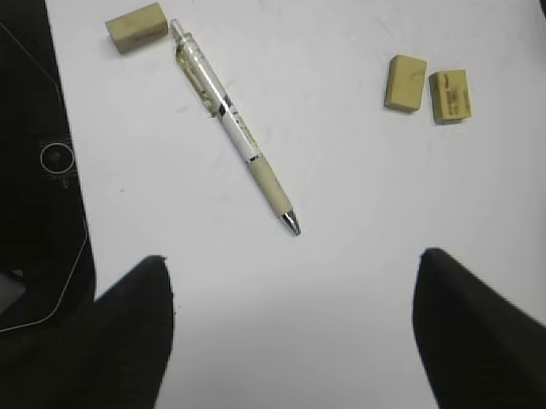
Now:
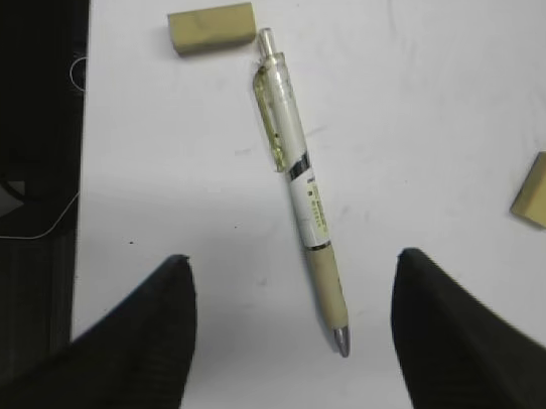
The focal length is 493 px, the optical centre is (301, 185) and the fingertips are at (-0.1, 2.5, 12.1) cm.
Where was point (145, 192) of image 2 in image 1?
[122, 152]
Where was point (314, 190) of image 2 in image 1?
[240, 119]
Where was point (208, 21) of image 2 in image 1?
[132, 20]
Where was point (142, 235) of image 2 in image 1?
[128, 182]
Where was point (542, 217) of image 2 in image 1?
[403, 100]
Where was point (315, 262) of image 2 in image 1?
[255, 169]
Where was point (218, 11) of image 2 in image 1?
[137, 12]
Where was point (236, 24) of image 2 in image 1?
[151, 18]
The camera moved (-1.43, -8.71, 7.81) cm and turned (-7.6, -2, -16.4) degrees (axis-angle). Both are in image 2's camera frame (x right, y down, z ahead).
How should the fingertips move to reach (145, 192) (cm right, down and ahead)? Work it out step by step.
Same point in image 1: (122, 152)
Lens distortion: small
Corrected for the turn = (122, 152) rotated by (7.6, 2, 16.4) degrees = (163, 39)
Disparity in y = 39 - 192 = -153 px
Pixels from centre = 39 - 185 = -146 px
Depth = (focal length · move down - pixels from centre · move ahead) / disparity = (493 · (-8.71) - (-146) · 7.81) / (-153) = (-4294.03 - (-1140.26)) / (-153) = -3153.77 / (-153) = 20.6 cm
Right of the camera = (x - centre x) · depth / focal length = (145 - 301) · 20.6 / 493 = -6.5 cm
Down from the camera = (y - centre y) · depth / focal length = (192 - 185) · 20.6 / 493 = 0.3 cm
From the fingertips = (right, down, depth) - fingertips = (-6.5, 0.3, 20.6) - (-0.1, 2.5, 12.1) = (-6.4, -2.2, 8.5) cm
Between the fingers? no
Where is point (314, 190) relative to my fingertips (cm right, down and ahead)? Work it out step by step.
Same point in image 1: (240, 119)
Lens distortion: small
Corrected for the turn = (240, 119) rotated by (7.6, 2, 16.4) degrees = (287, 39)
Disparity in y = 39 - 190 = -151 px
Pixels from centre = 39 - 185 = -146 px
Depth = (focal length · move down - pixels from centre · move ahead) / disparity = (493 · (-8.71) - (-146) · 7.81) / (-151) = (-4294.03 - (-1140.26)) / (-151) = -3153.77 / (-151) = 20.9 cm
Right of the camera = (x - centre x) · depth / focal length = (314 - 301) · 20.9 / 493 = 0.6 cm
Down from the camera = (y - centre y) · depth / focal length = (190 - 185) · 20.9 / 493 = 0.2 cm
From the fingertips = (right, down, depth) - fingertips = (0.6, 0.2, 20.9) - (-0.1, 2.5, 12.1) = (0.7, -2.3, 8.8) cm
Between the fingers? no
